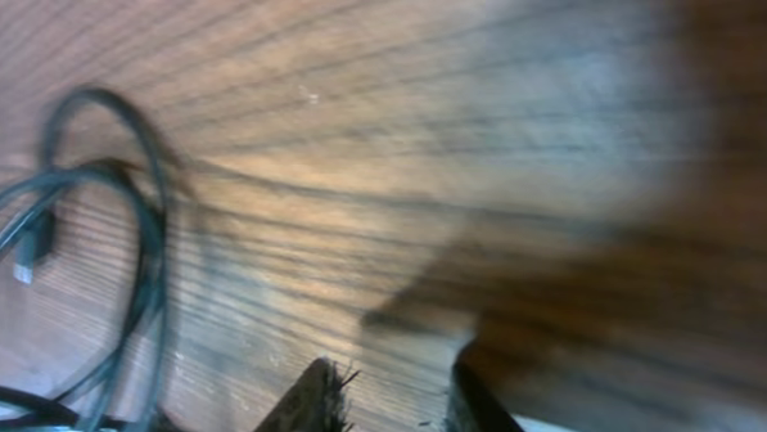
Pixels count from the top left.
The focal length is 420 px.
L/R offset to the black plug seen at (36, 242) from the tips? left: 18.1 cm
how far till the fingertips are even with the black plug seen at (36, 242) 11.1 cm
